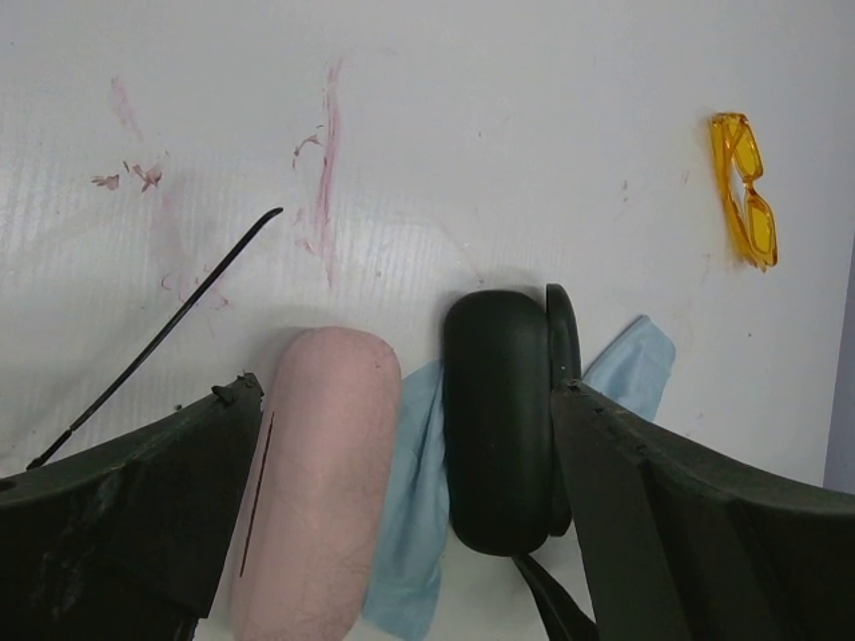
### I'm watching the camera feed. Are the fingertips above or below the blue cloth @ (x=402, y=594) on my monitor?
The fingertips appear above the blue cloth @ (x=402, y=594) in the image.

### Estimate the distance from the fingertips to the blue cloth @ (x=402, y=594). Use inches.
My estimate: 7.9 in.

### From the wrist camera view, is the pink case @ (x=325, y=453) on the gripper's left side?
Yes

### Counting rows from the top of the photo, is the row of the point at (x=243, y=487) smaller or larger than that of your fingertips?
The row number is larger for the point at (x=243, y=487).

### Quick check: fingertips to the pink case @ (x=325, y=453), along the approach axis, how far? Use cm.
Around 2.4 cm forward.

